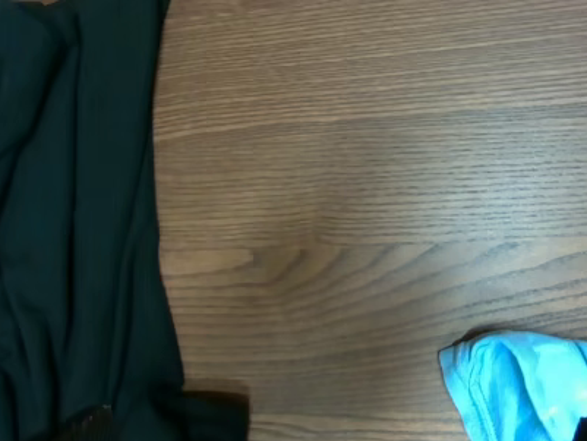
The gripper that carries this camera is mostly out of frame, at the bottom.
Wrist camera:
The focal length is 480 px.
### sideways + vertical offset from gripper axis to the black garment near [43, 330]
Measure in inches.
The gripper should go 9.0 inches left and 5.0 inches down.

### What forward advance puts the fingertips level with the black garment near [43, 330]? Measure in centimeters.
Roughly 22.4 centimeters.

